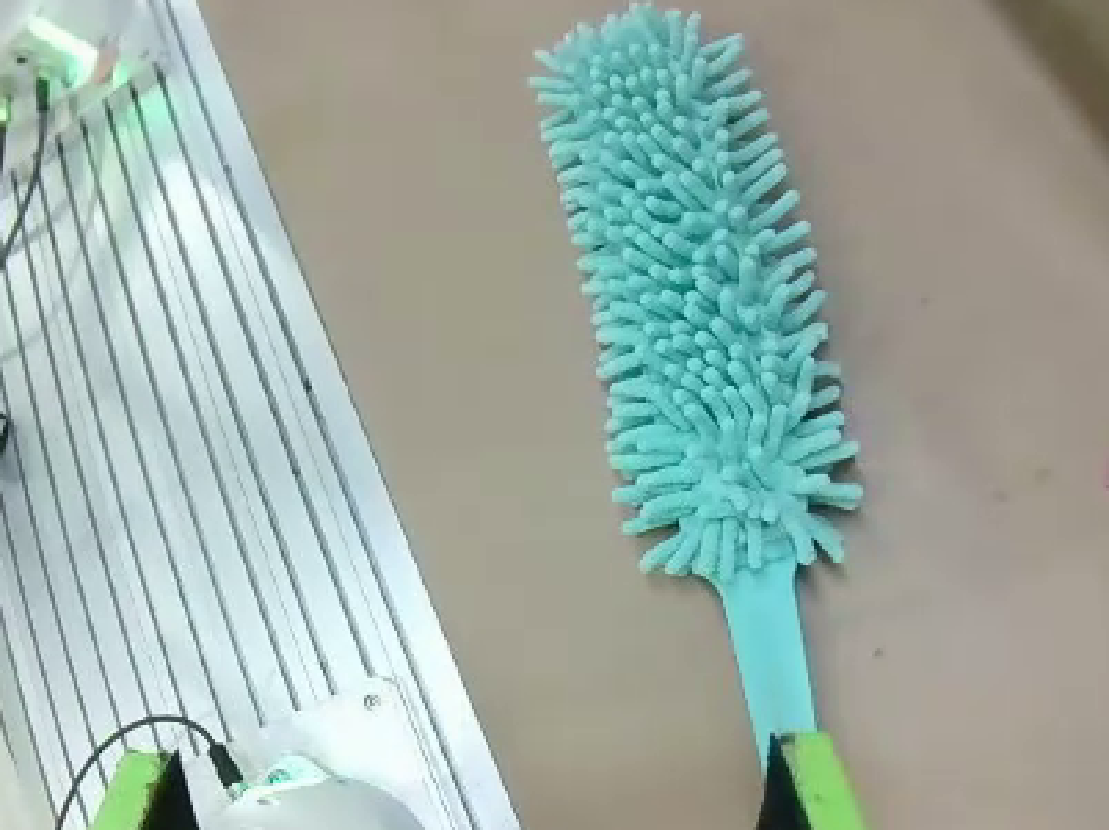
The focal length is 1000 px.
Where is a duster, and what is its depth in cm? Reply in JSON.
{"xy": [699, 290], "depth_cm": 43.9}
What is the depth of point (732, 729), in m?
0.430
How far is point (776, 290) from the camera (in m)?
0.434
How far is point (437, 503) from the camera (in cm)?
50.2
